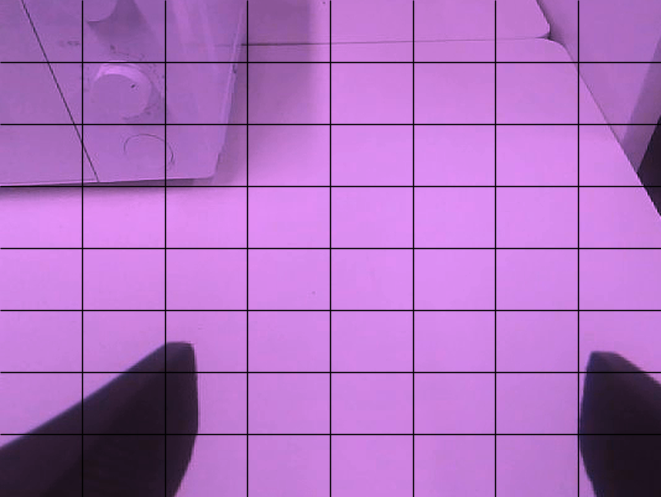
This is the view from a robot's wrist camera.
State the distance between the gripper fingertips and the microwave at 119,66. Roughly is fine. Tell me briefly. Close to 39 centimeters.
